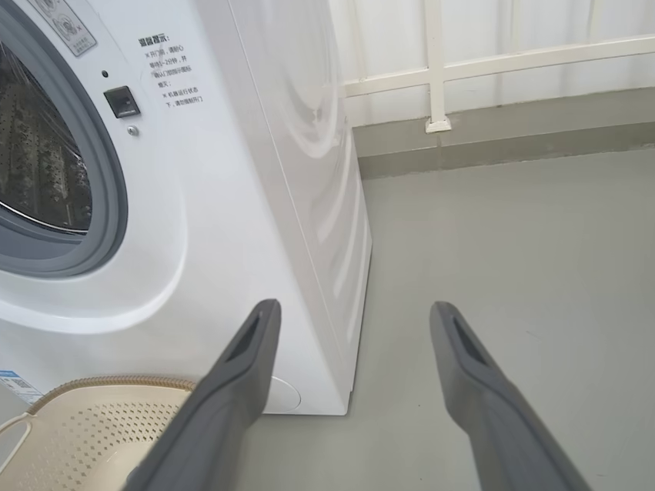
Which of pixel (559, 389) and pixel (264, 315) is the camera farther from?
pixel (559, 389)
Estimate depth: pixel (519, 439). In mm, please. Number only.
64
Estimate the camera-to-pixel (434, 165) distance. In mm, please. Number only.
1042
